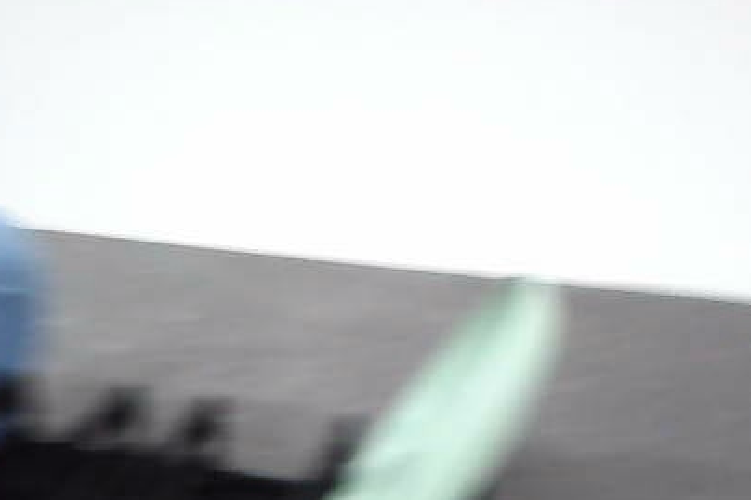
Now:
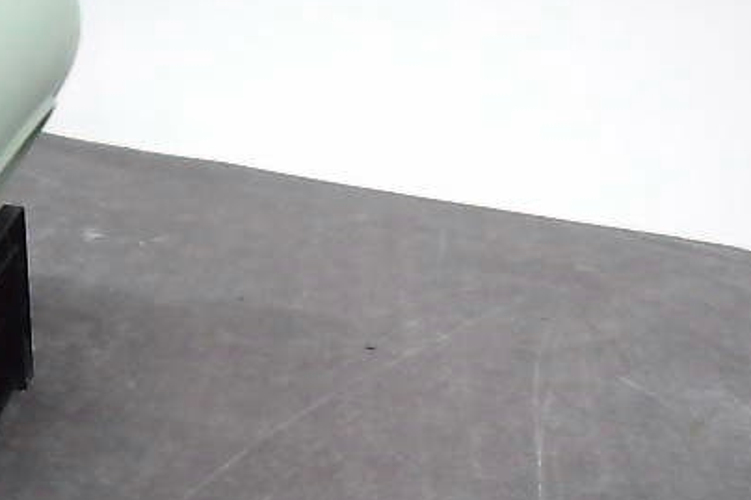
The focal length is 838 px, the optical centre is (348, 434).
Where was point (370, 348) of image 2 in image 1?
out of view
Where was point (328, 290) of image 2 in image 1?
[738, 437]
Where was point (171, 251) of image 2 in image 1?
[593, 397]
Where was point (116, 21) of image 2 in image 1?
[549, 183]
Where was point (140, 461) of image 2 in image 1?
out of view
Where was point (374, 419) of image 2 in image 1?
out of view
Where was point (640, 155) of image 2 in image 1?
out of view
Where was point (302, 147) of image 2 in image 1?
[714, 275]
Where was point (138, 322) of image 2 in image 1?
[569, 474]
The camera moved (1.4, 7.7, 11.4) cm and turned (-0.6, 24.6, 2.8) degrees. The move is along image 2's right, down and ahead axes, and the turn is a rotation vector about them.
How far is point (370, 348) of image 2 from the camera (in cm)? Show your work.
Match in image 1: out of view, so can't triangulate
Estimated depth ≈ 45.7 cm
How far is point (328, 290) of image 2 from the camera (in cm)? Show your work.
Match in image 1: (738, 437)
Lens distortion: small
Without the rotation = (738, 437) rotated by (0.6, -24.6, -2.8) degrees = (353, 419)
Parallax in y = 419 - 290 = 129 px
Pixels from centre = 419 - 434 = -15 px
Depth = (focal length × move down - pixels from centre × move ahead) / parallax = (838 × 7.7 - (-15) × 11.4) / 129 = (6452.6 - (-171)) / 129 = 6623.6 / 129 = 51.3 cm
